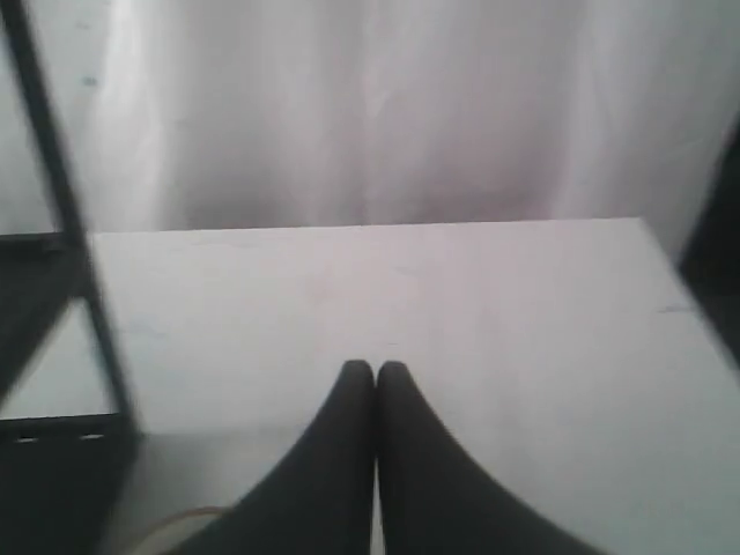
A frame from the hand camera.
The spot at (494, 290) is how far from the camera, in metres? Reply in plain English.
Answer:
The spot at (494, 290) is at a depth of 0.569 metres.
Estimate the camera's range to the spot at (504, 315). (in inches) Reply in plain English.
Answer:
The spot at (504, 315) has a depth from the camera of 21.2 inches.
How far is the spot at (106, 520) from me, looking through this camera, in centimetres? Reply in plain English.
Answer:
From where the picture was taken, the spot at (106, 520) is about 37.0 centimetres away.
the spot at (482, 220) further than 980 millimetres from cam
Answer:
no
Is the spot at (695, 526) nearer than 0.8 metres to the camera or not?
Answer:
yes
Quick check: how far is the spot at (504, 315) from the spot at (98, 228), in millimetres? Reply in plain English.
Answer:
The estimated distance from the spot at (98, 228) to the spot at (504, 315) is 490 millimetres.
